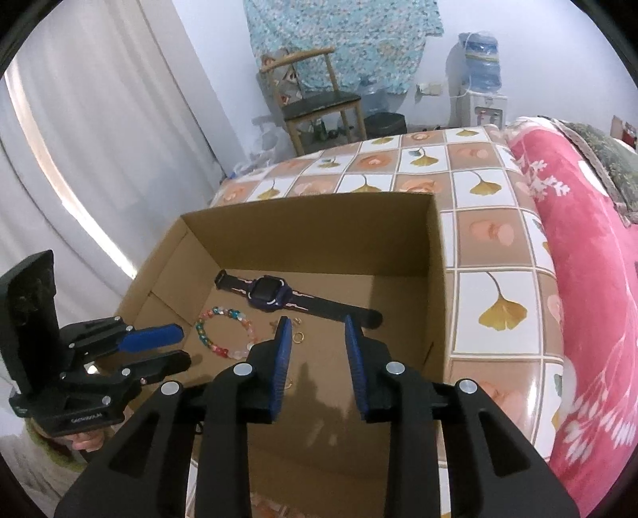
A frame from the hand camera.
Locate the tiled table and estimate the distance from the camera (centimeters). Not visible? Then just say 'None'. (499,247), 22.0 cm
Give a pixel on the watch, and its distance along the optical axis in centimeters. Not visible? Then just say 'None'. (271,297), 27.2 cm
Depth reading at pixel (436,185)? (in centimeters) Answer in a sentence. The z-distance from the camera to pixel (436,185) is 32.8 cm.
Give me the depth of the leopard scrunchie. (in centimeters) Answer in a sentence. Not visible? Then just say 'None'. None
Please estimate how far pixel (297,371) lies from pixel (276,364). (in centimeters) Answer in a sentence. A string stretched from pixel (297,371) to pixel (276,364) would measure 15.7 cm.
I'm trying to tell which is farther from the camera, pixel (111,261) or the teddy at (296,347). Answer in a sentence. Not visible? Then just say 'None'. None
